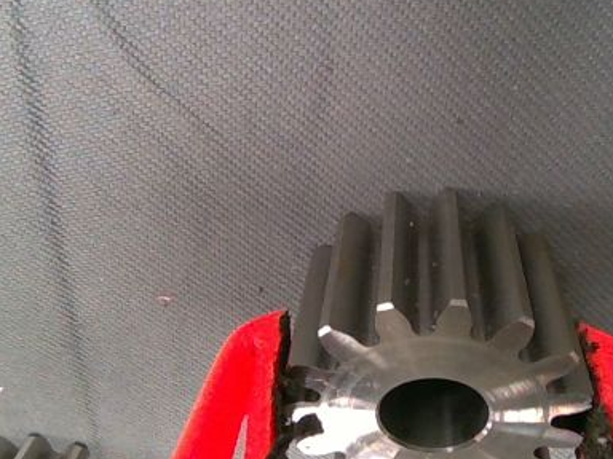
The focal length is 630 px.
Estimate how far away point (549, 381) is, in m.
0.078
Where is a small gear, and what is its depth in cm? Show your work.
Location: (439, 394)
Endpoints: (290, 356), (577, 339)
Apparent size = sqrt((577 - 290)^2 + (356 - 339)^2) = 288 px
Actual size ≈ 3.6 cm
Distance = focal length * actual size / apparent size = 630 * 3.6 / 288 = 7.9 cm
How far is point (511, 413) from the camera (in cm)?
8.0
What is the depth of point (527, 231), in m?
0.099
